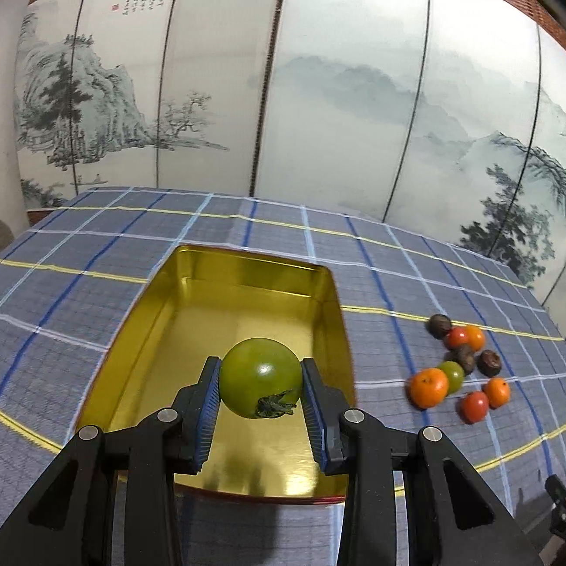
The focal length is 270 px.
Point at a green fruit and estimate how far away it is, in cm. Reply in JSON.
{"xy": [259, 372], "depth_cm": 9.6}
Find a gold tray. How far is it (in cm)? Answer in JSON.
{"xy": [210, 299], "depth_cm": 29.9}
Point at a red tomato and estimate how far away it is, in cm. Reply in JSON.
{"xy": [474, 405], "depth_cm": 18.9}
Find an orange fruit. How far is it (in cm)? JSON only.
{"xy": [428, 385], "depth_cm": 20.0}
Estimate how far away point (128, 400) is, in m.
0.188
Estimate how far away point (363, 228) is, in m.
0.537
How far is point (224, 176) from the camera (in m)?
0.908
